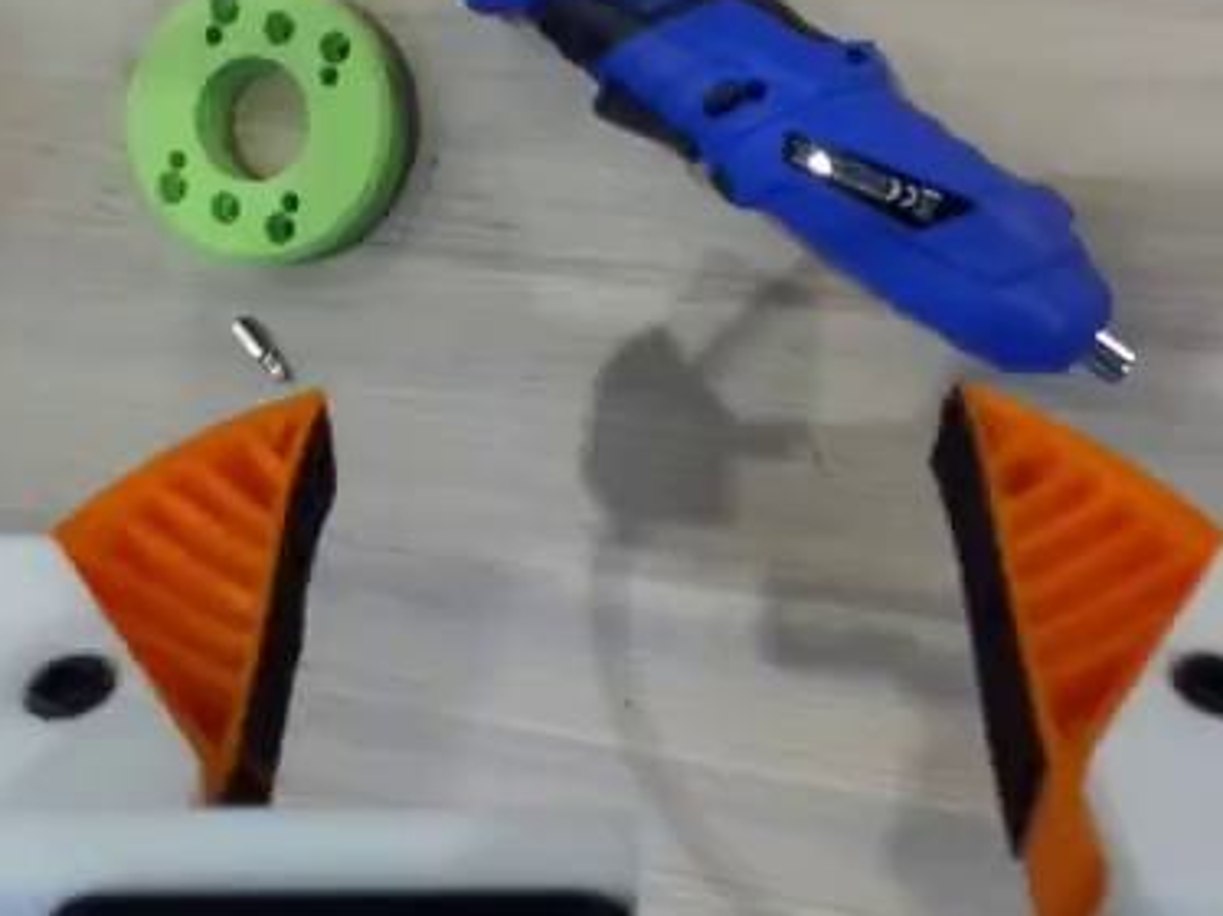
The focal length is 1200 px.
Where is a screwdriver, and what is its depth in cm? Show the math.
Position in the image: (796, 125)
Edges: (759, 214), (868, 46)
Span in the image = sqrt((868 - 759)^2 + (214 - 46)^2) = 200 px
Physical span: about 5.4 cm
Distance = focal length * physical span / span in the image = 1200 * 5.4 / 200 = 32.4 cm
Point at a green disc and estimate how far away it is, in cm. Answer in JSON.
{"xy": [276, 109], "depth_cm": 38.5}
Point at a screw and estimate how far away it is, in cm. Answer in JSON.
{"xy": [263, 351], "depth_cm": 39.1}
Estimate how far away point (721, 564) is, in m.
0.369
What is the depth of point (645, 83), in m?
0.326
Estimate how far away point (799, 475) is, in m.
0.362
